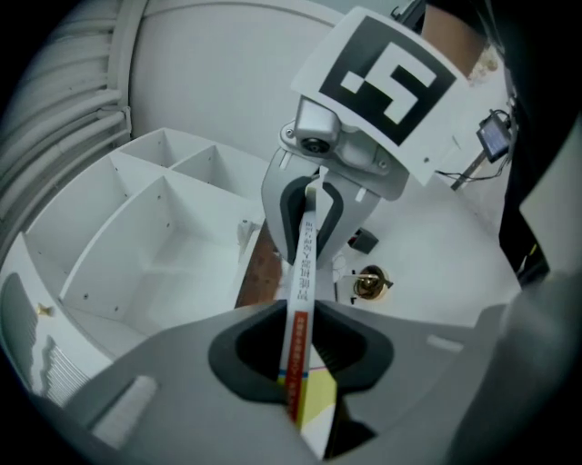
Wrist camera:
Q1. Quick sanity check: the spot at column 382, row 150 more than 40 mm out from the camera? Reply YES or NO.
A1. YES

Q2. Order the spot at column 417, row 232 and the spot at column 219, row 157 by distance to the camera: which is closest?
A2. The spot at column 417, row 232

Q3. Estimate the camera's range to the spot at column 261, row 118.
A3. 636 mm

